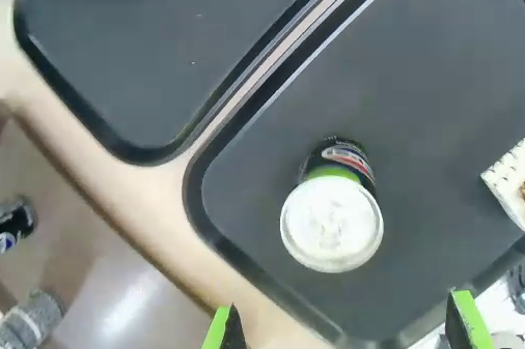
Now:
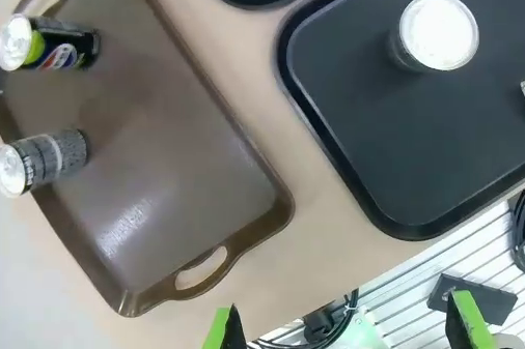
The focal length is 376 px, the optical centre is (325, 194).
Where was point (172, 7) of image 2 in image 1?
[81, 168]
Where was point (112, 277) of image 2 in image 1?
out of view
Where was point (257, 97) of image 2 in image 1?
[189, 250]
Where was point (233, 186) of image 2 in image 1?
[195, 329]
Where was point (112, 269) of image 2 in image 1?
out of view
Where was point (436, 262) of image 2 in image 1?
hidden
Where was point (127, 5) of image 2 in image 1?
[41, 169]
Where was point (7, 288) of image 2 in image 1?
out of view
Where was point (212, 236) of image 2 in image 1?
out of view
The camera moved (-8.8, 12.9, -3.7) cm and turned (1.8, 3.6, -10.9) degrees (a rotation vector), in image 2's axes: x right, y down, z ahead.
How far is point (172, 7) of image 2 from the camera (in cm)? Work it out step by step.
Same point in image 1: (81, 168)
Lens distortion: too large to triangulate
Depth by eye ~ 32.9 cm
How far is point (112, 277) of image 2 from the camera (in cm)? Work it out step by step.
Same point in image 1: out of view, so can't triangulate
Depth by eye ~ 42.3 cm
